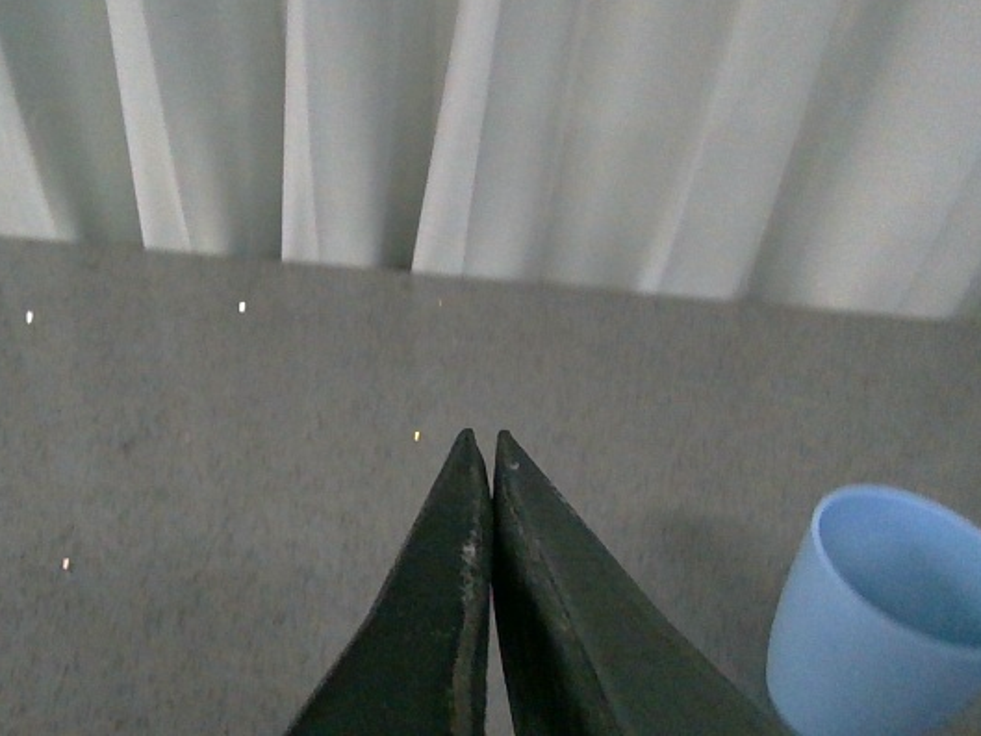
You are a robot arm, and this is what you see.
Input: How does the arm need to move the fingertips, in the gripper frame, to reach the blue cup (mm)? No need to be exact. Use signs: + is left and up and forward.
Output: (-169, -170, 98)
